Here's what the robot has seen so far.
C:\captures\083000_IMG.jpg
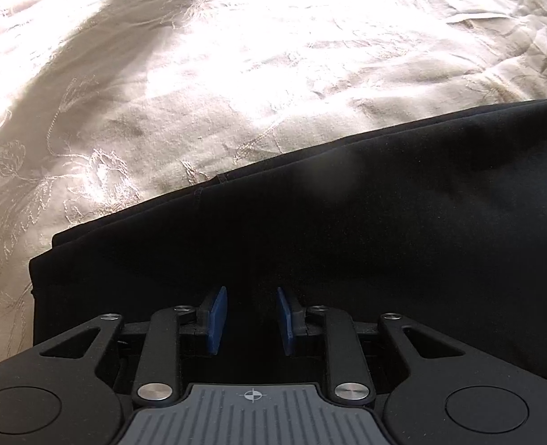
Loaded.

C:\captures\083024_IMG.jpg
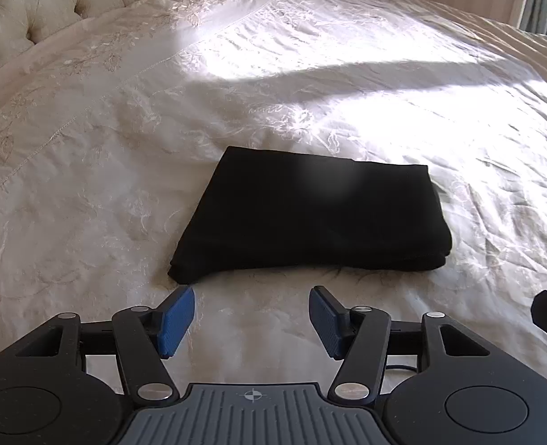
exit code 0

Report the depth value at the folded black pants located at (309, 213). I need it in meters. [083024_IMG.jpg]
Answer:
0.396
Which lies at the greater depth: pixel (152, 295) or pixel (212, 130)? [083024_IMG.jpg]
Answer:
pixel (212, 130)
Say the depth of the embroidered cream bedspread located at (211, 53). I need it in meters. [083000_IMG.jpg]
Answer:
0.222
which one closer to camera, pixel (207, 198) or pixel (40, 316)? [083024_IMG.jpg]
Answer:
pixel (40, 316)
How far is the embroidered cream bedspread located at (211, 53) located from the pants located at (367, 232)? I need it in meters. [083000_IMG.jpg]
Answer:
0.173
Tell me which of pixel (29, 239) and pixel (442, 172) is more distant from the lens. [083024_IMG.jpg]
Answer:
pixel (442, 172)
